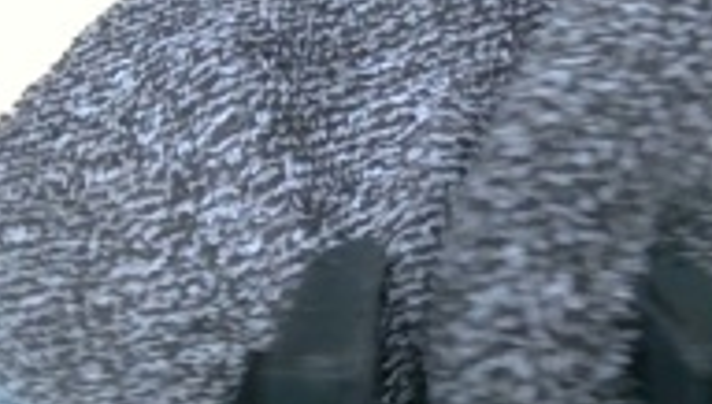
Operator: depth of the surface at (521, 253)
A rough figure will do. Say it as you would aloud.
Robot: eight centimetres
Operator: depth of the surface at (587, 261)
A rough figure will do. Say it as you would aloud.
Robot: eight centimetres
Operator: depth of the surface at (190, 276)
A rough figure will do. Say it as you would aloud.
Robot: ten centimetres
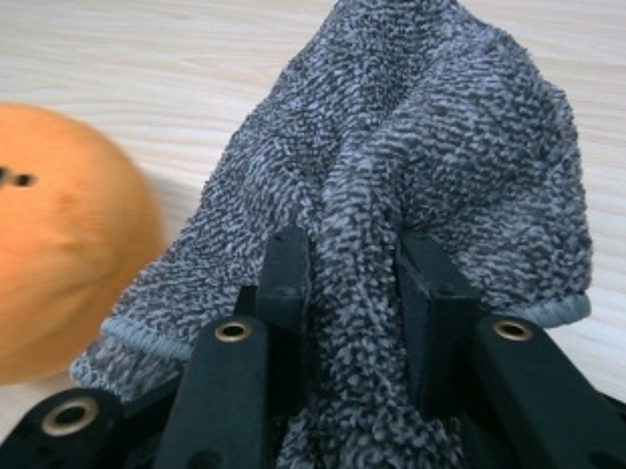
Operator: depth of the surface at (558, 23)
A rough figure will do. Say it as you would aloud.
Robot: twenty-nine centimetres
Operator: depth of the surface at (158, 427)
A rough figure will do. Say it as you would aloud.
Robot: six centimetres
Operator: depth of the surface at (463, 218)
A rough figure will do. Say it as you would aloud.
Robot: ten centimetres
